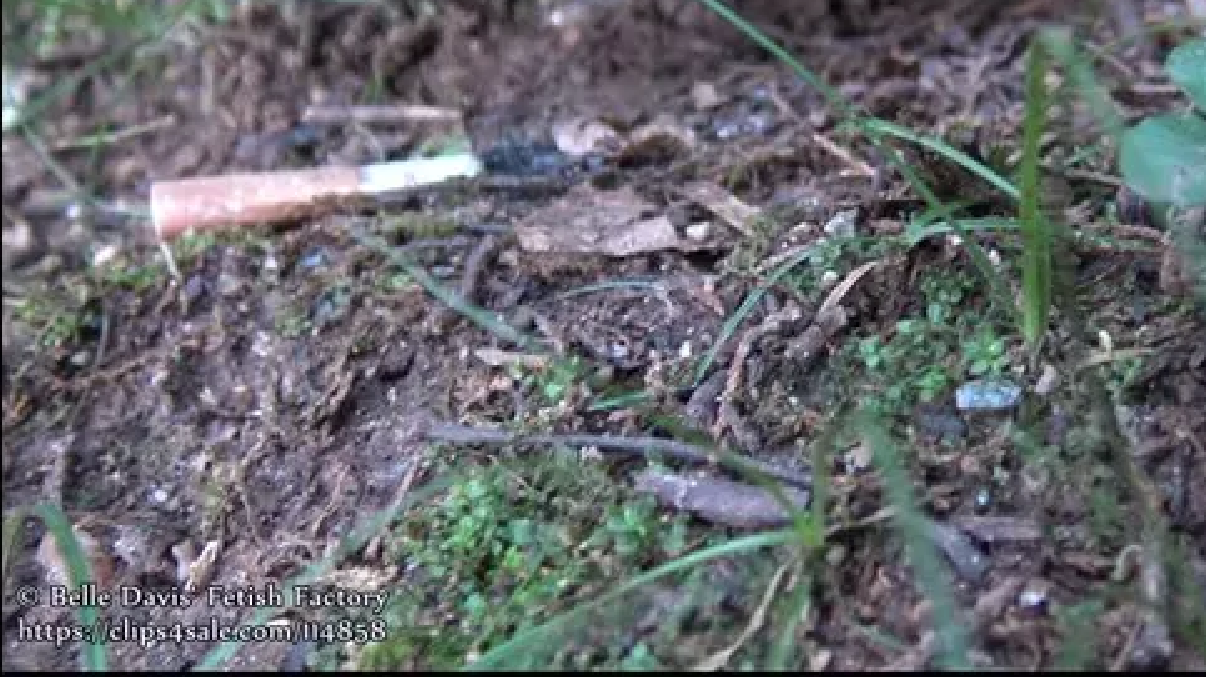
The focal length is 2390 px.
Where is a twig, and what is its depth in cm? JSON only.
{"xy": [620, 445], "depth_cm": 28.3}
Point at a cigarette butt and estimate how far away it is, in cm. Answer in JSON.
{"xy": [288, 193], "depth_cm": 36.3}
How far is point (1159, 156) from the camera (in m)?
0.258
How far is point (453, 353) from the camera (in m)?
0.311
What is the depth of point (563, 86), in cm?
40.3
